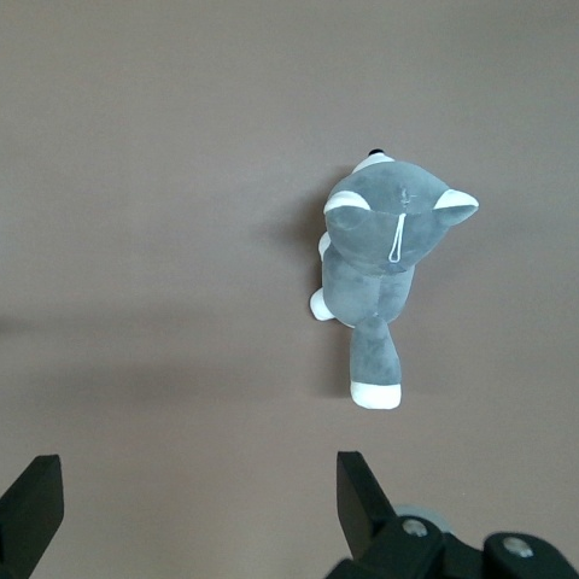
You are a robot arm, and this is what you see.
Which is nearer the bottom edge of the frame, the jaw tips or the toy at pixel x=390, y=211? The jaw tips.
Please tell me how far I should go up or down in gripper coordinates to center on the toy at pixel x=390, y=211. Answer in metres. 0.10 m up.
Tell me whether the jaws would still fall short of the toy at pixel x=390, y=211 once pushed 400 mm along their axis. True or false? False.
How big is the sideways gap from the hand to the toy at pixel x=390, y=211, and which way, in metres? 0.16 m right.
